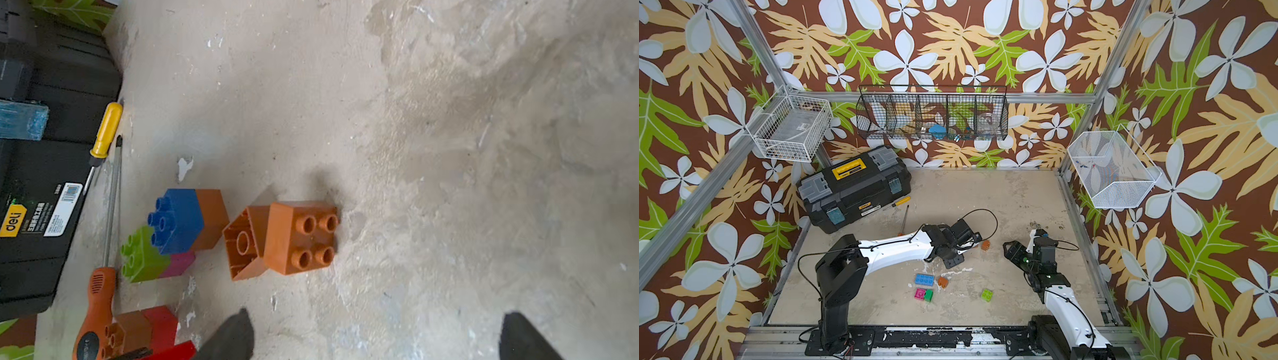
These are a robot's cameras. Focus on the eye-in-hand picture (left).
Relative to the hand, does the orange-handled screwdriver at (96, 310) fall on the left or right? left
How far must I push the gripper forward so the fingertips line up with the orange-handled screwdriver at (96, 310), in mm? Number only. 193
